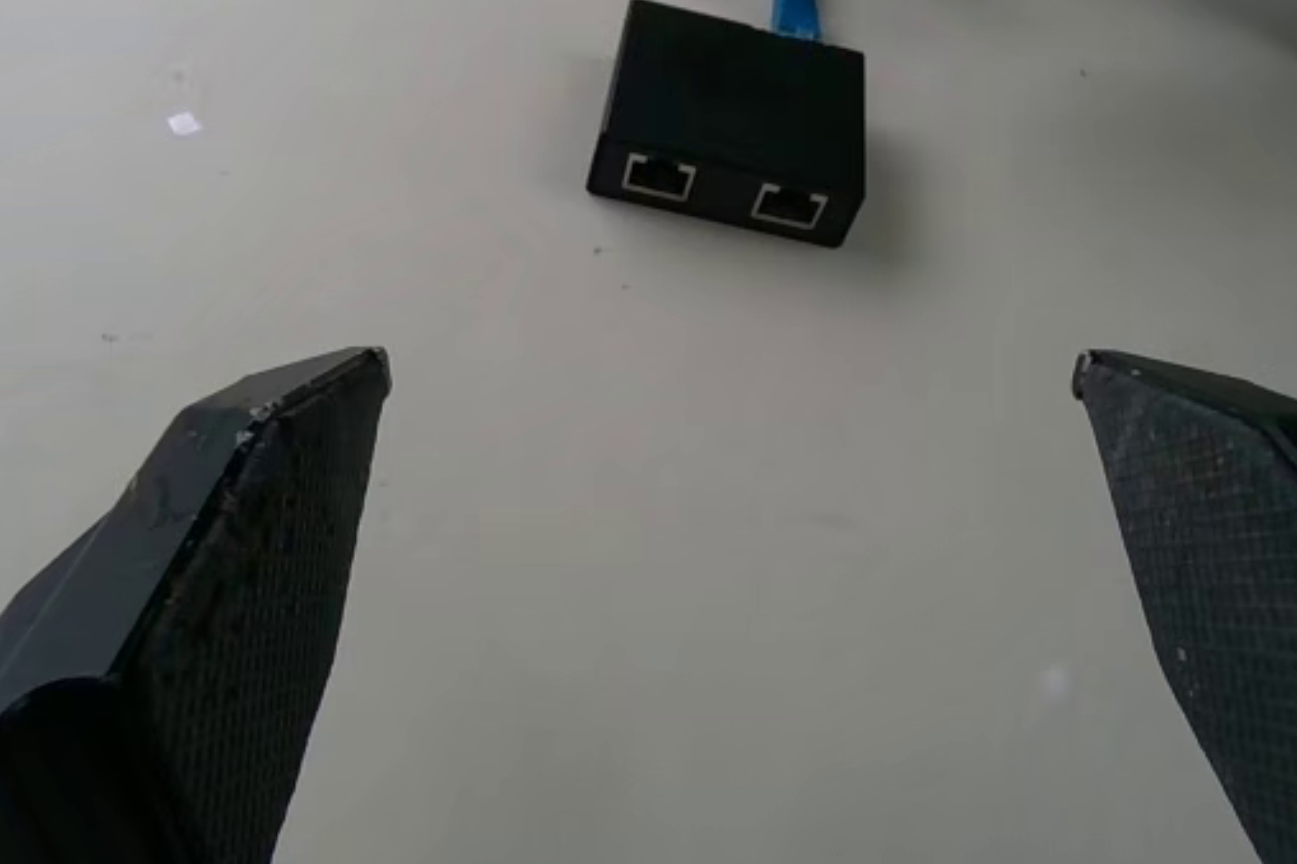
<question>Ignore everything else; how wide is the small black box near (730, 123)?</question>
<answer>about 5.5 centimeters</answer>
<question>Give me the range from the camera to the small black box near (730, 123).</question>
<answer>about 20.9 centimeters</answer>
